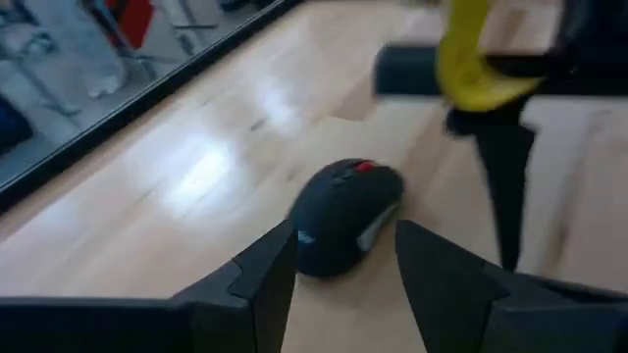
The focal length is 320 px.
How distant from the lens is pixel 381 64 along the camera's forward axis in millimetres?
118

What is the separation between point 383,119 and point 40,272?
339 mm

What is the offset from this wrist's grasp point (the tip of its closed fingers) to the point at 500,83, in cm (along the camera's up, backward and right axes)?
(5.3, -0.3, 5.6)

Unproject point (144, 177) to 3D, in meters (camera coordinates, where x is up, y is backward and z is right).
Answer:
(0.001, -0.340, -0.184)

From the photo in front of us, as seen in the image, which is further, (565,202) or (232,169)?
(232,169)

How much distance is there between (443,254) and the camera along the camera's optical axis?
0.077 m

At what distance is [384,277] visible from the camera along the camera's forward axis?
20.1cm

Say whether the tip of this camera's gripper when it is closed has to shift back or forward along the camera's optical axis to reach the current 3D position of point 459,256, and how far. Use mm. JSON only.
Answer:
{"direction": "back", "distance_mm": 33}

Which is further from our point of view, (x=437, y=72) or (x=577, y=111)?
(x=577, y=111)

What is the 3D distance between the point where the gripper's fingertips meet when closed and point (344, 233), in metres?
0.090

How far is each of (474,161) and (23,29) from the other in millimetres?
3796

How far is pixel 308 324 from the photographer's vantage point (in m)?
0.192

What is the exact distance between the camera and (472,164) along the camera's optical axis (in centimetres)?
24.7

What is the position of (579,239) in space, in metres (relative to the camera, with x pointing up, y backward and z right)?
(-0.036, -0.188, 0.158)

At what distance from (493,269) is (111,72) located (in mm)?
3402

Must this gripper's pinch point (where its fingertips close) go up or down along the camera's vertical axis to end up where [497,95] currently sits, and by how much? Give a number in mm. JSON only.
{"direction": "up", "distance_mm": 48}

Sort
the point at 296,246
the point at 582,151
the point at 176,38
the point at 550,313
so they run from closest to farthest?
the point at 550,313 < the point at 296,246 < the point at 582,151 < the point at 176,38

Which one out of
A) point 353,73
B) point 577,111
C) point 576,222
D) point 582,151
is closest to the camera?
point 576,222

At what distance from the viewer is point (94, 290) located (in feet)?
0.813

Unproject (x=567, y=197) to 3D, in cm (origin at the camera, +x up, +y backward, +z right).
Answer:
(-1.2, -20.8, 16.6)

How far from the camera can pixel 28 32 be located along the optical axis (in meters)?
2.694

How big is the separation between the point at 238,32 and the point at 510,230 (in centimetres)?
53.3

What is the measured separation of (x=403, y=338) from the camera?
17.4 centimetres

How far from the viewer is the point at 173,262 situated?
0.248 metres

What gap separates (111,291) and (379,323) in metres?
0.204

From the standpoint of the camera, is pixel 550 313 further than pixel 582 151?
No

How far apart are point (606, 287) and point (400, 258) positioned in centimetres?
14.9
